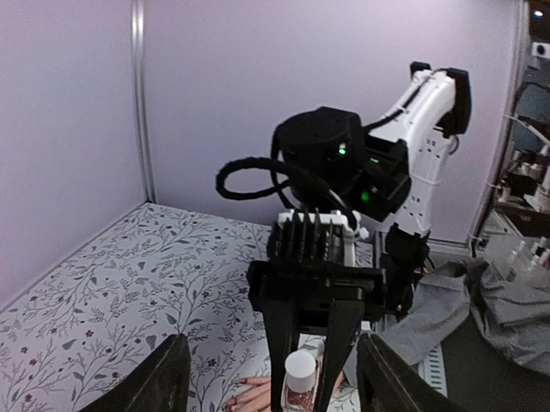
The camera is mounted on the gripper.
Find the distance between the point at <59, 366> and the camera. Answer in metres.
0.345
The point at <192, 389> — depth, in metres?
0.361
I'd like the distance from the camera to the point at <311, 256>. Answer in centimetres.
12.6
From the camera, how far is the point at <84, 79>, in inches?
23.5
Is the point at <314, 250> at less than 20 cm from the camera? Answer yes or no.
Yes.
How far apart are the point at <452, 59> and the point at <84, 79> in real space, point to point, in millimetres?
904
